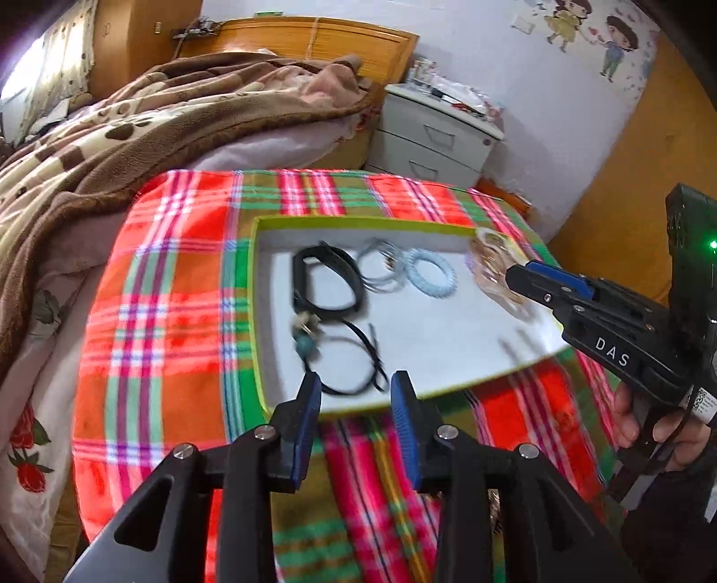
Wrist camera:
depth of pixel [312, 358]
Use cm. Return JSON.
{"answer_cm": 17.3}

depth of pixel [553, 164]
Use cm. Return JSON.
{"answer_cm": 93.3}

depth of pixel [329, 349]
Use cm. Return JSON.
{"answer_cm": 18.0}

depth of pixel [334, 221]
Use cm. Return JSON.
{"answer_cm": 21.9}

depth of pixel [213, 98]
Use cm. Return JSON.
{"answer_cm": 56.8}

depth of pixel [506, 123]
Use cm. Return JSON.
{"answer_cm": 91.0}

